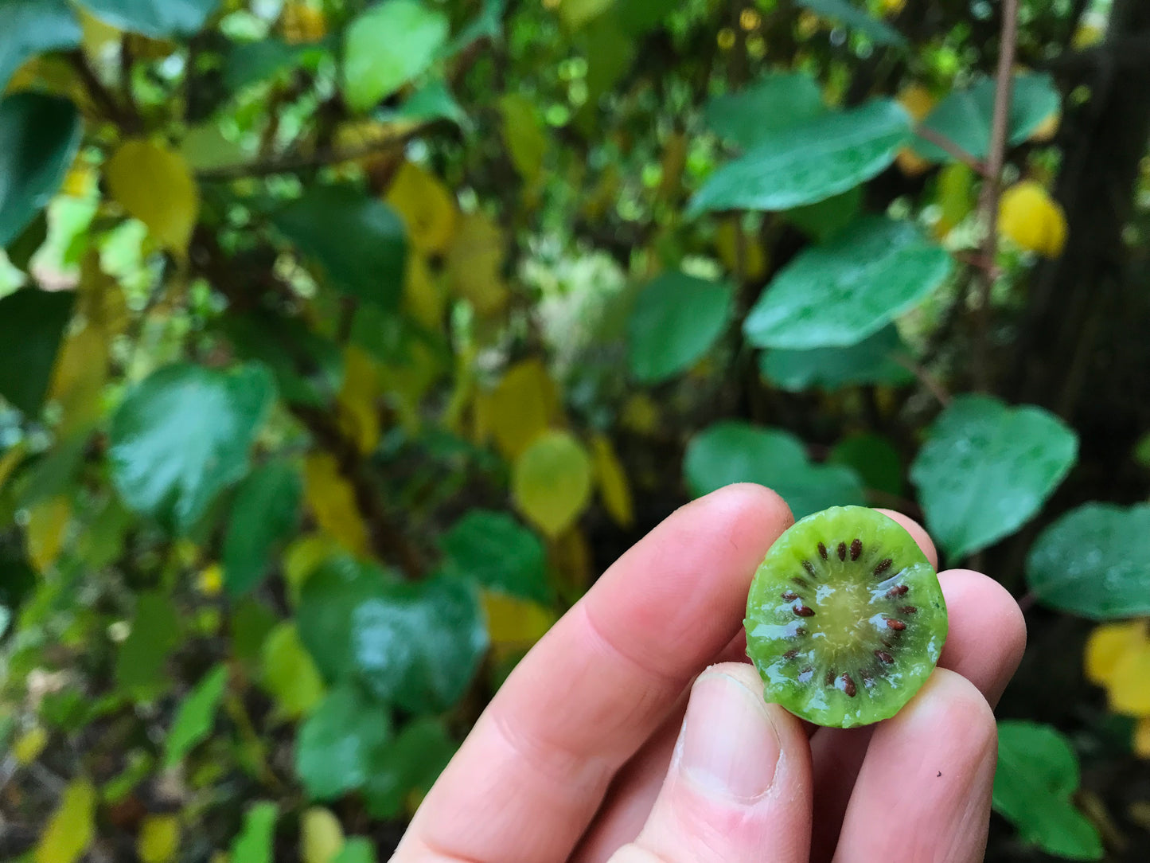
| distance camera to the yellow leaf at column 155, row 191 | 32.0 cm |
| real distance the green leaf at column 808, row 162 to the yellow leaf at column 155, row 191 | 25.7 cm |
